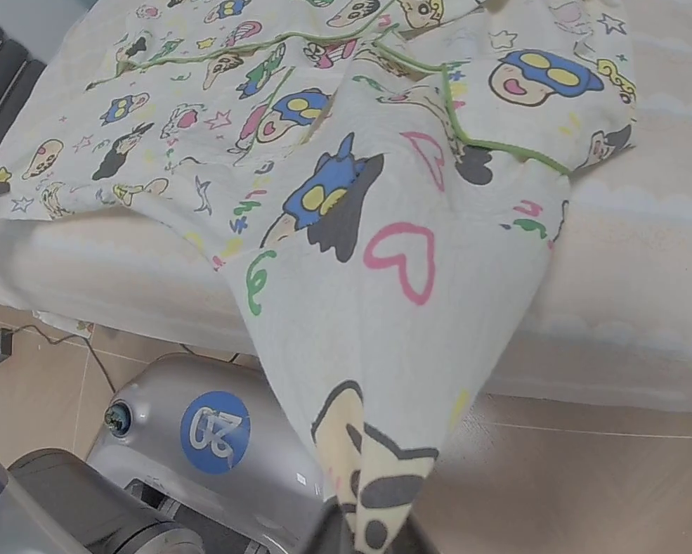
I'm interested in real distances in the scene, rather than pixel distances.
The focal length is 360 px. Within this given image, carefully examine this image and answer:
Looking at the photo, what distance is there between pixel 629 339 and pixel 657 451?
471mm

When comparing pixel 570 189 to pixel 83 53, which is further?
pixel 83 53

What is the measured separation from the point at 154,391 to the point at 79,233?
0.225 metres

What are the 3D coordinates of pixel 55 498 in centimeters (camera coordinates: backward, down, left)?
(-20.5, 16.6, 22.8)

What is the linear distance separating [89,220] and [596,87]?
1.305 feet

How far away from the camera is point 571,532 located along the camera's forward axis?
41.2 centimetres

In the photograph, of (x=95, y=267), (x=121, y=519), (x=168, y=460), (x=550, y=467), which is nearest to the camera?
(x=121, y=519)

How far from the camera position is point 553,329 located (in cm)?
17.5

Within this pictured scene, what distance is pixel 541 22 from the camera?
21.9cm

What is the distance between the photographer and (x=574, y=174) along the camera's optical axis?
0.587 ft

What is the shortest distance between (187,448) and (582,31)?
1.781ft

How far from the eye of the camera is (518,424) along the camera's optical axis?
0.498m

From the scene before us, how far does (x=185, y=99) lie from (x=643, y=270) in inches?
14.26

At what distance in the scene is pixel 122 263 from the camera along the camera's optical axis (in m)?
0.276

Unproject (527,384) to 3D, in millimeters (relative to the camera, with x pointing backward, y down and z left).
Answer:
(-225, 72, -125)

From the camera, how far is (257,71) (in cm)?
27.4

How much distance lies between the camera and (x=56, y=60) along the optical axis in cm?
52.5

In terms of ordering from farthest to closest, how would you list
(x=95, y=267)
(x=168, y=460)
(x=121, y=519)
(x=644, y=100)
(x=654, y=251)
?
(x=168, y=460), (x=95, y=267), (x=121, y=519), (x=644, y=100), (x=654, y=251)

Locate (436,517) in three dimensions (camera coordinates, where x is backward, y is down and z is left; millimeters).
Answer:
(-483, 369, -140)

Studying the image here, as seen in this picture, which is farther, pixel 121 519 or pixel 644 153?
pixel 121 519

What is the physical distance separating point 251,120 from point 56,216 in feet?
0.729

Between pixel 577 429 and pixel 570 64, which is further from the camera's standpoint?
pixel 577 429

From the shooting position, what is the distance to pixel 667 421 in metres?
0.420
